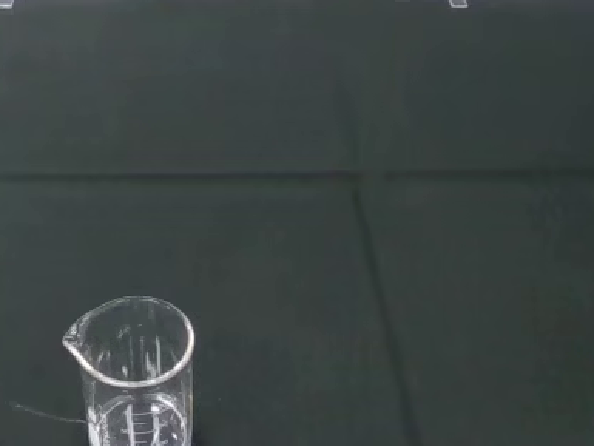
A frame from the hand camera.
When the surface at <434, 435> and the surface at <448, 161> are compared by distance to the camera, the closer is the surface at <434, 435>.
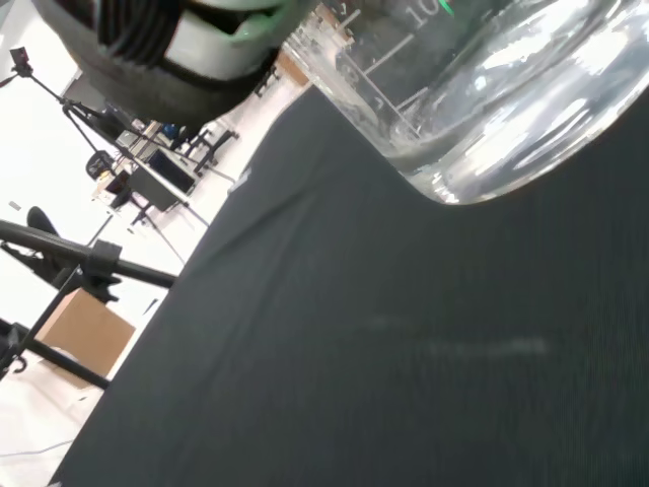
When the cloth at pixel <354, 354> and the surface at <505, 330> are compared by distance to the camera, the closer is the surface at <505, 330>.
